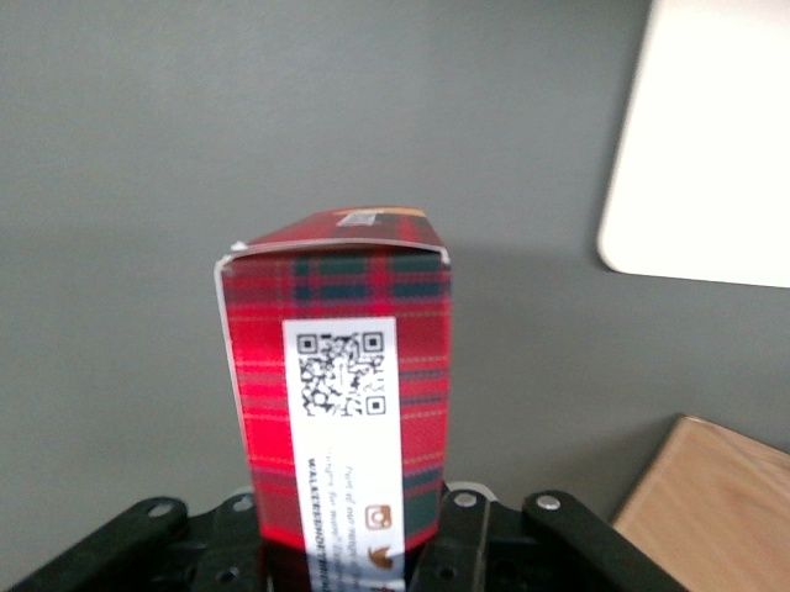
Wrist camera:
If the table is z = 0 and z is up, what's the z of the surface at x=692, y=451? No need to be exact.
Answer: It's 5 cm up.
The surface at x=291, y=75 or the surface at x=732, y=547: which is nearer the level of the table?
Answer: The surface at x=291, y=75 is lower.
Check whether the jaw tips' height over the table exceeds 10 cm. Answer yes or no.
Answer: yes
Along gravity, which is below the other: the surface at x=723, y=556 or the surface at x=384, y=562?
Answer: The surface at x=723, y=556 is lower.
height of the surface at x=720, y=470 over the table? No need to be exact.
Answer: Its height is 8 cm.
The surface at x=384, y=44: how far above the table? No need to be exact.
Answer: Its height is 0 cm.
